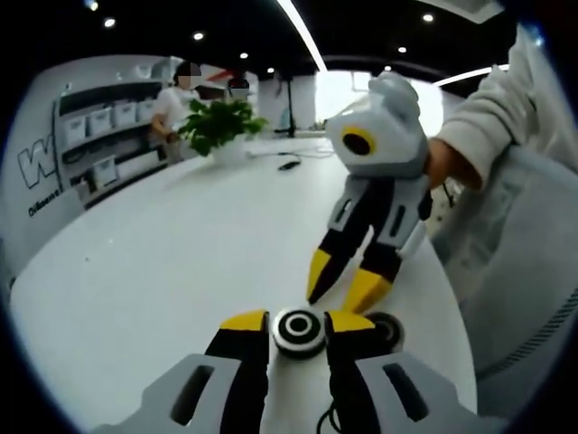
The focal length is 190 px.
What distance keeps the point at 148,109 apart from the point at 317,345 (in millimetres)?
2491

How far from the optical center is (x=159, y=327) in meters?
0.132

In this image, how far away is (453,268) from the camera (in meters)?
0.194

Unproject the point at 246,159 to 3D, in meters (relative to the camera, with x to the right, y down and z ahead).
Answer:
(-0.220, -0.287, 0.831)

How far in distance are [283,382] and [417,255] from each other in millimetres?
216

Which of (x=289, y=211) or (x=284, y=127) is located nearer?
(x=289, y=211)

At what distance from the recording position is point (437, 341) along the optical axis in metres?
0.108

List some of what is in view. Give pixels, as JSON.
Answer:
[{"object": "black rubber ring", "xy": [300, 330]}]

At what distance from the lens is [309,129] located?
374.3 centimetres

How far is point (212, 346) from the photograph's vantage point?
0.217 ft

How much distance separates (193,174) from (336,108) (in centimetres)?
478.2

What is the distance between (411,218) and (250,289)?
161mm

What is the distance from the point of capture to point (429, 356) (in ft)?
0.322

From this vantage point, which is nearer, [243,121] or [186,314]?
[186,314]

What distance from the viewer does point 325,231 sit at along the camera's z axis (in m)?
0.275

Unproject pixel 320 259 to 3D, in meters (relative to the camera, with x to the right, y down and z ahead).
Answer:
(0.023, 0.033, 0.168)

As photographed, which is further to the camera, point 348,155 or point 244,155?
point 244,155

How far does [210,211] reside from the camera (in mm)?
360
